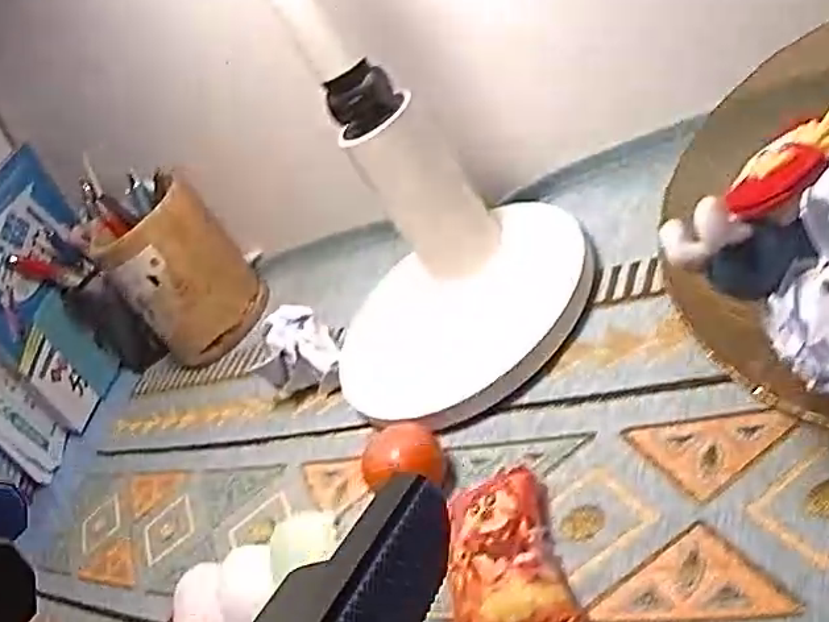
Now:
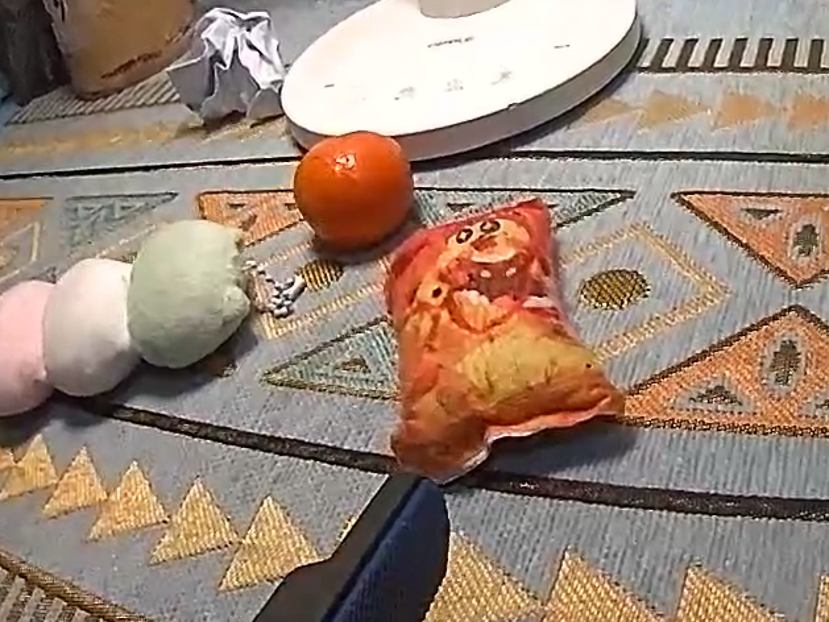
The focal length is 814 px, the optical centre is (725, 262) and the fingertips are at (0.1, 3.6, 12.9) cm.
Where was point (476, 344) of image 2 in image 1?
[489, 594]
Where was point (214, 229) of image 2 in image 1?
[318, 518]
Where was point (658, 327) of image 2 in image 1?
[611, 549]
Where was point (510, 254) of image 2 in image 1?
[504, 522]
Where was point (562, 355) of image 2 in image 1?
[539, 594]
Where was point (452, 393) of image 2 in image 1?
out of view
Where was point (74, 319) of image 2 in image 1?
[241, 594]
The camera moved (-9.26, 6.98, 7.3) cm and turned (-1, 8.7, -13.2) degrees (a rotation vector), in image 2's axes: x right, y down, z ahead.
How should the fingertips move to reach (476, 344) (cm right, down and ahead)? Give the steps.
Same point in image 1: (489, 594)
Lens distortion: too large to triangulate
Depth by eye ≈ 17.9 cm
Right of the camera ≈ -5.7 cm
Down from the camera ≈ 1.9 cm
Offset = (right, down, depth) - fingertips = (-5.7, 1.9, 17.9) - (0.1, 3.6, 12.9) = (-5.8, -1.7, 5.0) cm
Is that point where the fingertips would close? no
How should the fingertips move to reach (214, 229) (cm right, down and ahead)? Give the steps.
Same point in image 1: (318, 518)
Lens distortion: too large to triangulate
Depth by eye ≈ 21.6 cm
Right of the camera ≈ -15.8 cm
Down from the camera ≈ -1.0 cm
Offset = (right, down, depth) - fingertips = (-15.8, -1.0, 21.6) - (0.1, 3.6, 12.9) = (-15.9, -4.6, 8.7) cm
Is that point where the fingertips would close? no
